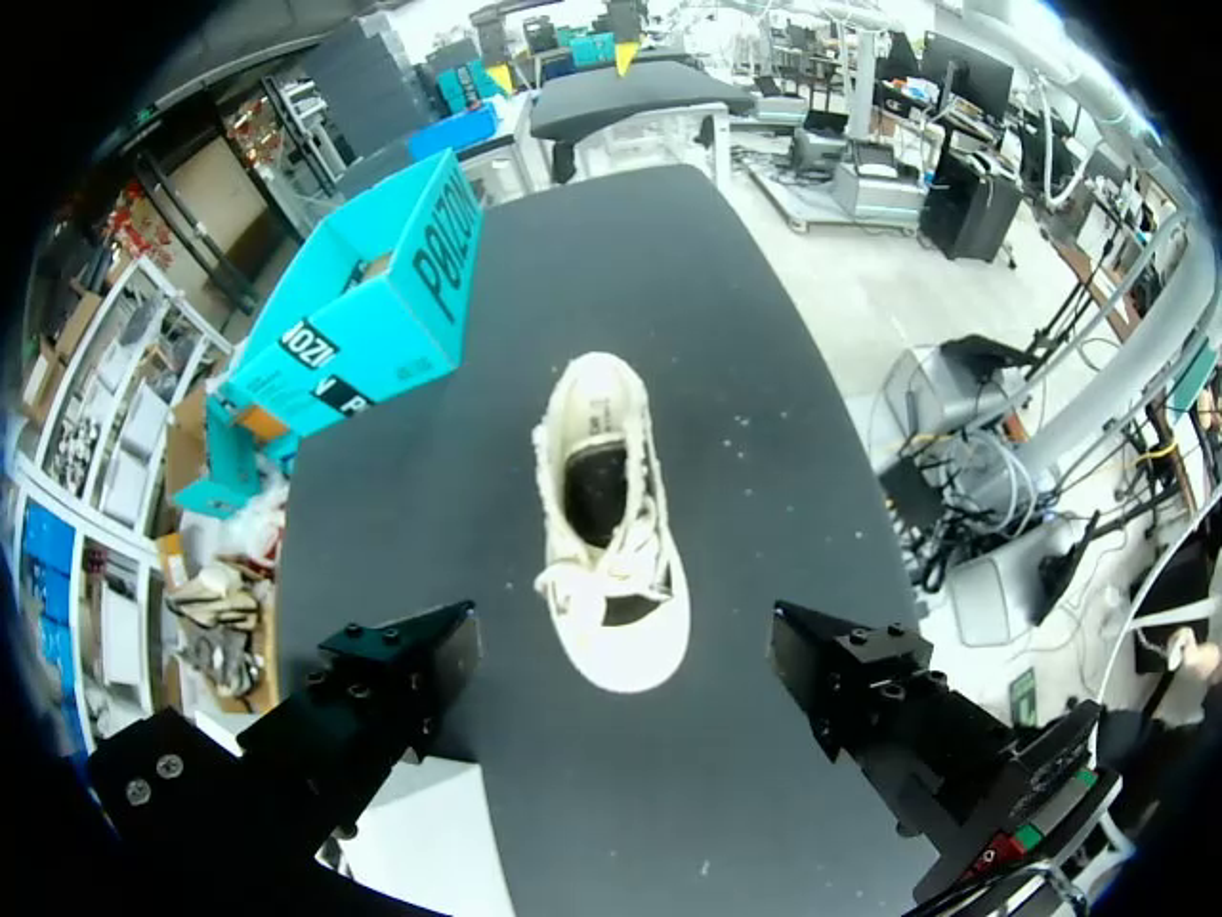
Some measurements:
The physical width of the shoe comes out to 76 mm.
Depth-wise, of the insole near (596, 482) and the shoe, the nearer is the shoe.
